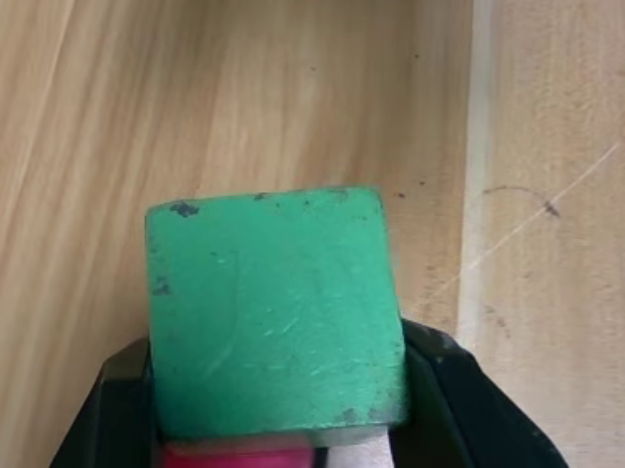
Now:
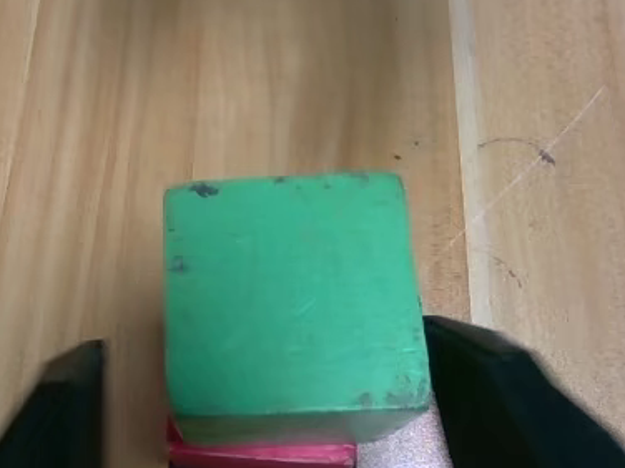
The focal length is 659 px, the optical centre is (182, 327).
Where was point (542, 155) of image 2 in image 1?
[547, 206]
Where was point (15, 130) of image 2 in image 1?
[33, 137]
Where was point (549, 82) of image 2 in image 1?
[563, 133]
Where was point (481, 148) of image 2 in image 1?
[486, 194]
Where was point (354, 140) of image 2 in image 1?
[361, 175]
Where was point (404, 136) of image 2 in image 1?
[411, 176]
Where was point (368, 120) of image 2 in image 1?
[376, 156]
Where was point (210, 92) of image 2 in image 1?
[224, 115]
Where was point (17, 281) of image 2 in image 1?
[19, 284]
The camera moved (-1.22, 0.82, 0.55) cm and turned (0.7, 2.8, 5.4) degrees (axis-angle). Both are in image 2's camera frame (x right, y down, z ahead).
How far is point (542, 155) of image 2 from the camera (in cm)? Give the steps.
In image 1: (547, 206)
Lens distortion: small
Corrected for the turn = (547, 206) rotated by (-0.7, -2.8, -5.4) degrees = (493, 186)
Disparity in x = 493 - 542 = -49 px
Pixels from centre = 493 - 182 = 311 px
Depth = (focal length · move right - pixels from centre · move ahead) / disparity = (659 · (-1.22) - 311 · 0.55) / (-49) = (-803.98 - 171.05) / (-49) = -975.03 / (-49) = 19.9 cm
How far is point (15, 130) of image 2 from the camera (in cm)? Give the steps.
In image 1: (33, 137)
Lens distortion: small
Corrected for the turn = (33, 137) rotated by (-0.7, -2.8, -5.4) degrees = (-18, 160)
Disparity in x = -18 - 15 = -33 px
Pixels from centre = -18 - 182 = -200 px
Depth = (focal length · move right - pixels from centre · move ahead) / disparity = (659 · (-1.22) - (-200) · 0.55) / (-33) = (-803.98 - (-110)) / (-33) = -693.98 / (-33) = 21.0 cm
